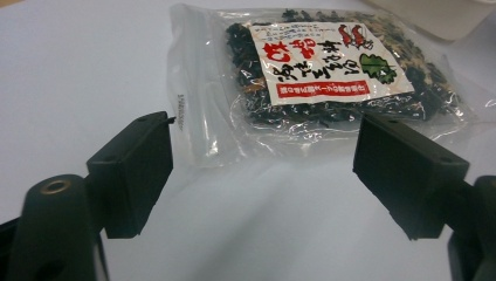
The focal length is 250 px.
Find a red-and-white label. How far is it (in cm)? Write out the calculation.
Location: (328, 62)
Edges: (262, 64), (393, 59)
Span in the image = √((393 − 262)² + (64 − 59)²) = 131 px
Physical span ≈ 11.7 cm
Depth = focal length × physical span / span in the image = 250 × 11.7 / 131 = 22.3 cm
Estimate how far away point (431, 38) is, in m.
0.30
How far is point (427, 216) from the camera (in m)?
0.07
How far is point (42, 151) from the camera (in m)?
0.17
